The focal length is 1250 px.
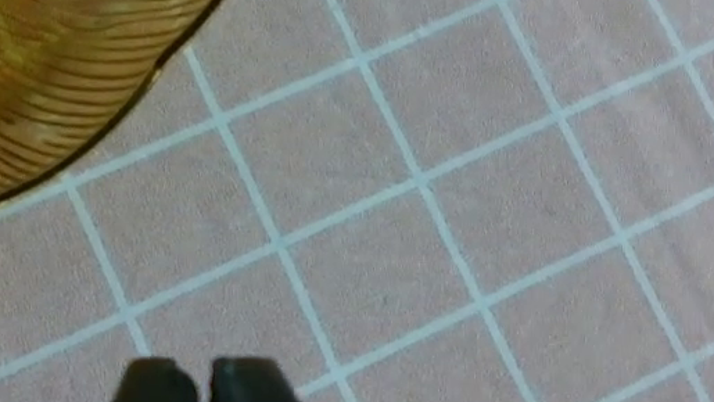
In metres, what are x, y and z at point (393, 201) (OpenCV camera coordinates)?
(0.010, 0.000, 0.367)

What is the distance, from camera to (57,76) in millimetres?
331

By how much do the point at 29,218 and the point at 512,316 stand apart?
14.1 cm

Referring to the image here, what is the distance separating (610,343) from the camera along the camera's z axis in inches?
14.97

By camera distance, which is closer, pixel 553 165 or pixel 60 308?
pixel 60 308

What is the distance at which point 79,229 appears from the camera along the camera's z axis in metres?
0.337

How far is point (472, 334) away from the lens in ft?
1.206

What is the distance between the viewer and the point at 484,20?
15.23 inches

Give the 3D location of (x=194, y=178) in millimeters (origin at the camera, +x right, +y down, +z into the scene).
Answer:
(-45, -6, 350)

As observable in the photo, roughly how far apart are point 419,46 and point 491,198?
1.96 inches

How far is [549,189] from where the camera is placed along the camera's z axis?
38.3 centimetres

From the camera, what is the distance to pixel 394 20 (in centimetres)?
37.8

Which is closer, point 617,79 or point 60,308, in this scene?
point 60,308

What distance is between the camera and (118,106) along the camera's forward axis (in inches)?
12.32

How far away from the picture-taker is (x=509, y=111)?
1.260 feet

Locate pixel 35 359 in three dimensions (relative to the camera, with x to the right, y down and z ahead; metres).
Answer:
(-0.085, 0.043, 0.327)

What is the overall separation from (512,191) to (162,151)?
105 millimetres

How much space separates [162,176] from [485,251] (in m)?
0.097

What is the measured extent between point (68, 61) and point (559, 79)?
0.150m

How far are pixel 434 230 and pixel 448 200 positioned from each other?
10 millimetres
